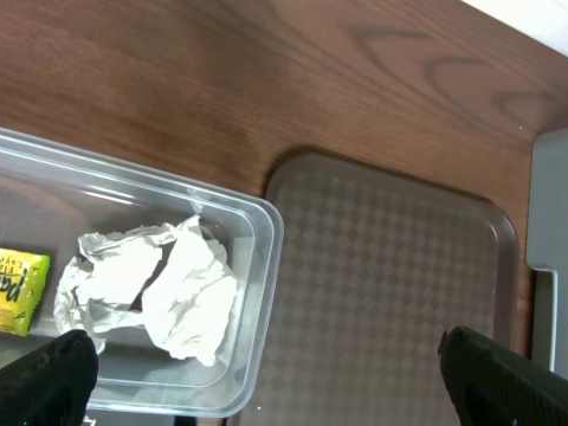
Question: I need to know which is nearer the camera, point (535, 251) or point (350, 363).
Answer: Point (350, 363)

Question: I need to know: is point (420, 206) nearer the camera than point (554, 103) is? Yes or no?
Answer: Yes

Question: What margin of depth does point (476, 147) have over point (256, 212)? Round it.
Answer: 21 cm

Question: depth of point (528, 382)
Round it.
Answer: 7 cm

Question: Give an estimate of the distance between point (256, 212) and point (350, 363). Round it.
Answer: 20 cm

